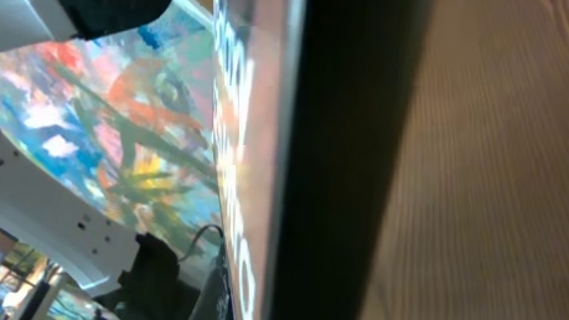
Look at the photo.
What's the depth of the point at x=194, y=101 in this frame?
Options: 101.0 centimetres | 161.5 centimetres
101.0 centimetres
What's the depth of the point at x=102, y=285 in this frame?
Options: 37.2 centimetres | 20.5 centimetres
37.2 centimetres
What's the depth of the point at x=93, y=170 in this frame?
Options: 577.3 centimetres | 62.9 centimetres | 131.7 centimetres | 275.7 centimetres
131.7 centimetres
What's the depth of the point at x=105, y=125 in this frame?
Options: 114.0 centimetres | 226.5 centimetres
114.0 centimetres
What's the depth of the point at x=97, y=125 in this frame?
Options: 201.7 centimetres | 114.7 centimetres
114.7 centimetres
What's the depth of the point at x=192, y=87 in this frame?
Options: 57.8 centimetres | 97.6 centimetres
97.6 centimetres
